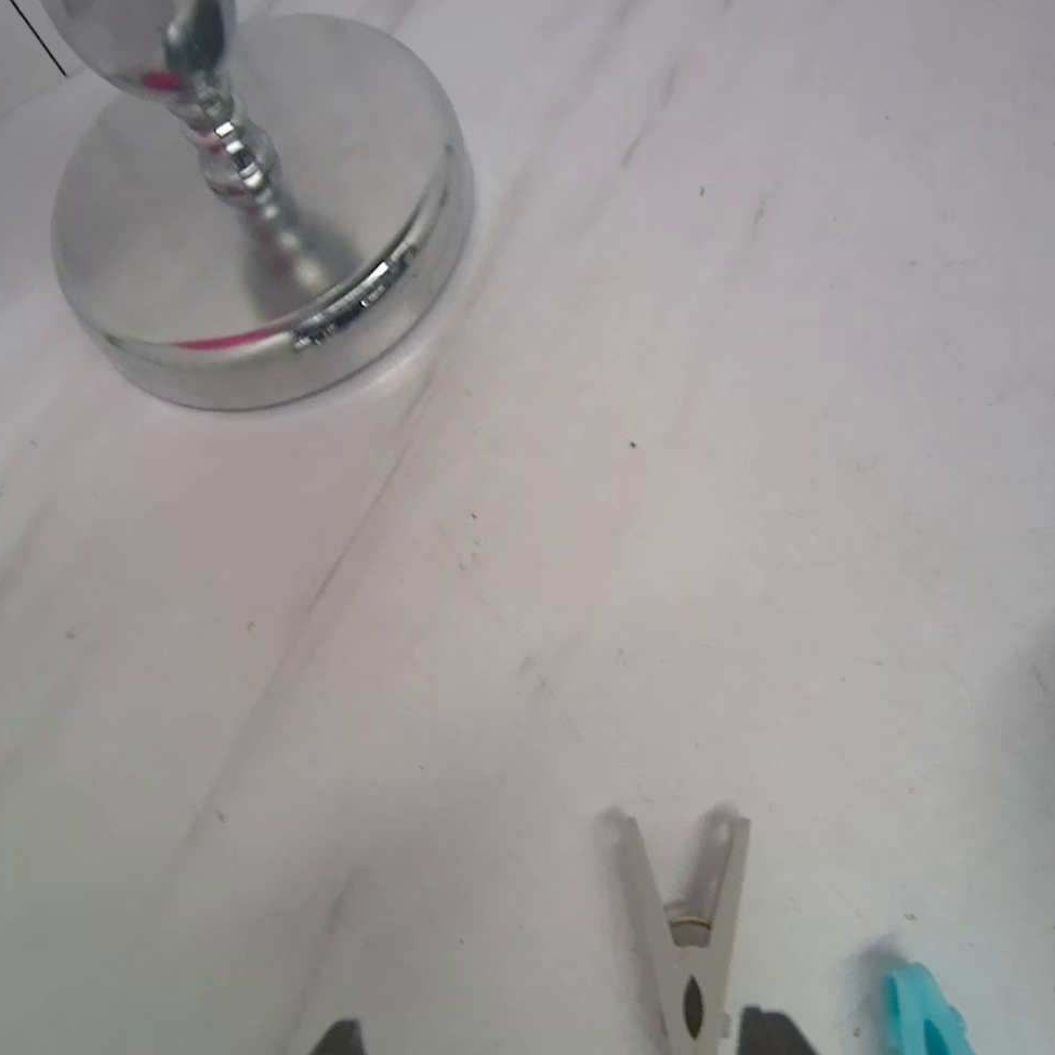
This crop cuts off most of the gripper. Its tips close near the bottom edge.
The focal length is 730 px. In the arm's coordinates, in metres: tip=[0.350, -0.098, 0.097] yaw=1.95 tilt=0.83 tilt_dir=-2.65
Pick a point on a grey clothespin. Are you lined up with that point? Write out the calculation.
Grey clothespin: pixel (688, 947)
Where the gripper would land if lowered vertically: (576, 985)
Offset right in the image ≈ 0.026 m
Offset up in the image ≈ 0.009 m
Image right, in the arm's axes = (cos(yaw), sin(yaw)) = (cos(1.95), sin(1.95)) = (-0.370, 0.929)
Image up, in the arm's axes = (-sin(yaw), cos(yaw)) = (-0.929, -0.370)
Move = offset right * image right + offset up * image up = 0.026 * (-0.370, 0.929) + 0.009 * (-0.929, -0.370) = (-0.018, 0.021) m
New position = tip + move = (0.350, -0.098) + (-0.018, 0.021) = (0.332, -0.077) m
Distance to move = sqrt((-0.018)^2 + 0.021^2) = 0.028 m
Lined up (within 0.02 m)? 0.028 >= 0.02, so no
